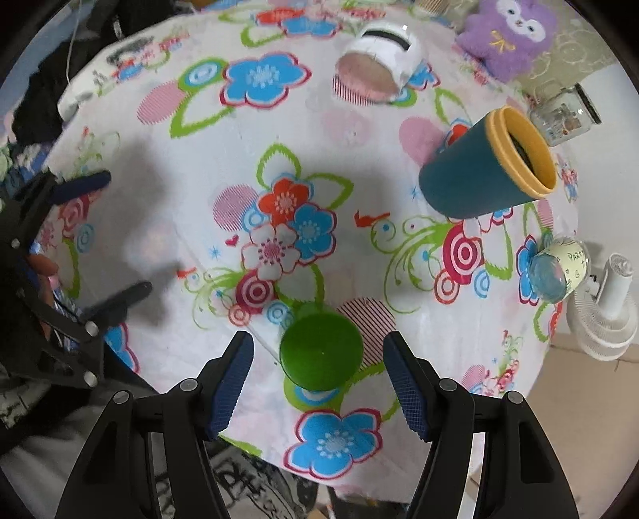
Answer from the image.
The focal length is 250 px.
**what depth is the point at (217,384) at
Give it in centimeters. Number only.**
7.6

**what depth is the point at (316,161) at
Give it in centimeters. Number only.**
18.3

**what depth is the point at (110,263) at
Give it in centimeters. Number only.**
15.7

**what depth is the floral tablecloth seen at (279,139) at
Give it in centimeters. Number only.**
18.0

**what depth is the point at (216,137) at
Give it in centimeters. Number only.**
17.3

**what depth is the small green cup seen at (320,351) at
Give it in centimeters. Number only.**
13.4

